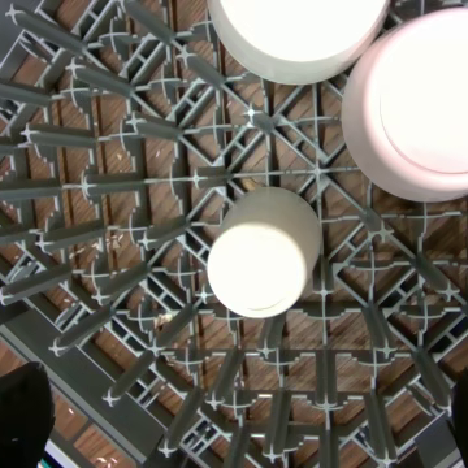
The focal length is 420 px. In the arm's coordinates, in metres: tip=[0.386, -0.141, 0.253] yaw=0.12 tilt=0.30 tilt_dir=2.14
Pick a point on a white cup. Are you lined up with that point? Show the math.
White cup: at (268, 245)
Where the gripper would land: (286, 256)
Error right in the picture ≈ -0.010 m
Error up in the picture ≈ 0.006 m
Picture right, in the arm's axes = (cos(yaw), sin(yaw)) = (cos(0.12), sin(0.12)) = (0.993, 0.120)
Picture up, in the arm's axes = (-sin(yaw), cos(yaw)) = (-0.120, 0.993)
Move = error right × picture right + error up × picture up = -0.010 × (0.993, 0.120) + 0.006 × (-0.120, 0.993) = (-0.011, 0.005) m
New position = tip + move = (0.386, -0.141) + (-0.011, 0.005) = (0.375, -0.136) m
Length of the move = √((-0.011)² + 0.005²) = 0.012 m
Lined up (within 0.02 m)? 0.012 < 0.02, so yes
